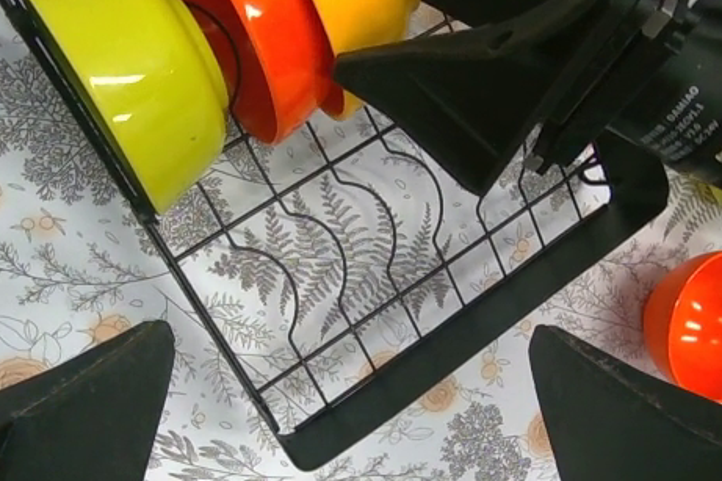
In 3D, how far are the fingertips from the orange bowl at pixel (710, 314)?
Answer:
about 42.6 cm
In 3D, how far are the fingertips from the dish rack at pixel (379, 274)?
Answer:
about 24.7 cm
In 3D, how far are the fingertips from the yellow bowl at pixel (133, 46)?
Answer:
about 14.4 cm
